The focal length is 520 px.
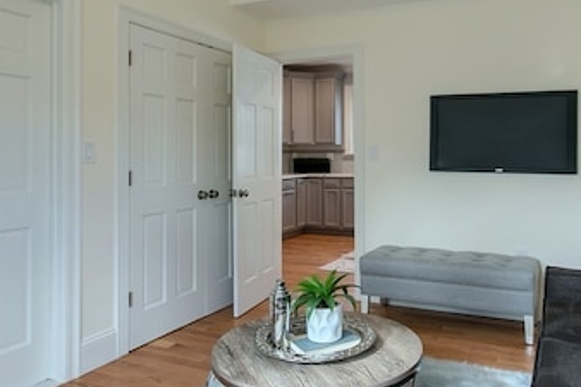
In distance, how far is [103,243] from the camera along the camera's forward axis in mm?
3096

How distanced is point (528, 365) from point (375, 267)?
45.3 inches

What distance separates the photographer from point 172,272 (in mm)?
3649

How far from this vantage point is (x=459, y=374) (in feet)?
8.91

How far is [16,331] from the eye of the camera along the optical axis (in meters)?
2.80

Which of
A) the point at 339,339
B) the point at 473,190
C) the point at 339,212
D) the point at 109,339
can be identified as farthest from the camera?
the point at 339,212

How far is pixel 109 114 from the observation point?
3056 millimetres

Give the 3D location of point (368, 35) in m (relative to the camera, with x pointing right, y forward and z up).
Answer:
(0.65, 4.10, 1.30)

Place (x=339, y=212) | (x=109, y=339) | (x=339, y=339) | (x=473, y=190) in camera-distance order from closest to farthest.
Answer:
(x=339, y=339)
(x=109, y=339)
(x=473, y=190)
(x=339, y=212)

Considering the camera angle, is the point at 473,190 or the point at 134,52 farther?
the point at 473,190

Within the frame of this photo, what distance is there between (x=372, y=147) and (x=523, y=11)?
1532mm

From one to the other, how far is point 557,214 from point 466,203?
645mm

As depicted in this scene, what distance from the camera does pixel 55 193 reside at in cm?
288

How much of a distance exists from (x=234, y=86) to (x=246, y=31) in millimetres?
764

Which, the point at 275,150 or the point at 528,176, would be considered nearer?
the point at 528,176

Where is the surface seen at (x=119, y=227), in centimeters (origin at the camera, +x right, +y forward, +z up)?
(-97, 317, -19)

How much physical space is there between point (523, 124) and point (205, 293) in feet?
8.63

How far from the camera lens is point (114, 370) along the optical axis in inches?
120

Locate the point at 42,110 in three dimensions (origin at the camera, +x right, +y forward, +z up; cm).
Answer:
(-126, 280, 43)

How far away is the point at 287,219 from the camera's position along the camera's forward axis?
755cm

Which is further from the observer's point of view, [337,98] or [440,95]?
[337,98]

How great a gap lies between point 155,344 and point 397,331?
72.6 inches

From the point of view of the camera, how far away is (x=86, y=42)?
2.91m
